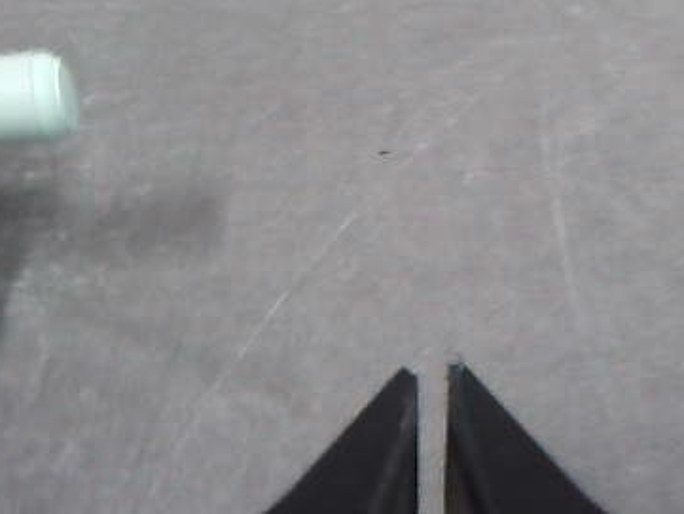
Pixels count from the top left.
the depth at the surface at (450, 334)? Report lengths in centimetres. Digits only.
36.0
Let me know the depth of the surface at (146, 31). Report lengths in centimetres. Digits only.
62.6
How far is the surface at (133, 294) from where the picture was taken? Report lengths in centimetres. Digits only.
39.2
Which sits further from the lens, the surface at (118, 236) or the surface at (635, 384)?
surface at (118, 236)
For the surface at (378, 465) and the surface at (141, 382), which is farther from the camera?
surface at (141, 382)
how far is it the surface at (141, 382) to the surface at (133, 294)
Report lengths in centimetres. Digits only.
5.5
